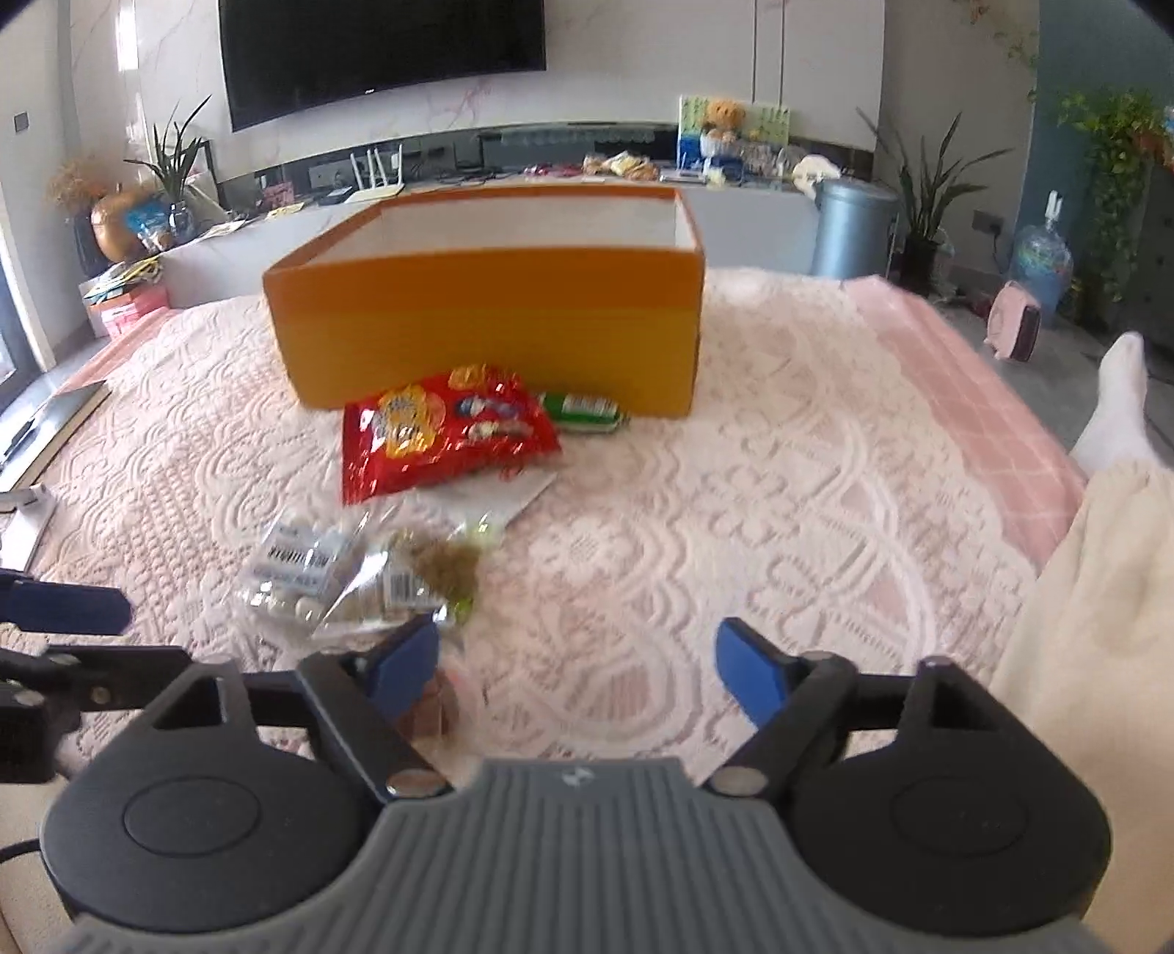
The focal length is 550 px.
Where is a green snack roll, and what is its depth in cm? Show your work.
Pixel: (572, 412)
Edges: (546, 411), (625, 419)
Apparent size = sqrt((625 - 546)^2 + (419 - 411)^2) = 79 px
Real size ≈ 4.9 cm
Distance = focal length * real size / apparent size = 550 * 4.9 / 79 = 34.1 cm
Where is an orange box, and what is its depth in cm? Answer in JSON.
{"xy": [572, 289], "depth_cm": 30.1}
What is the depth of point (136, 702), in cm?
10.4
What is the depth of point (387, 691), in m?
0.10
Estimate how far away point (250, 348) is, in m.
0.48
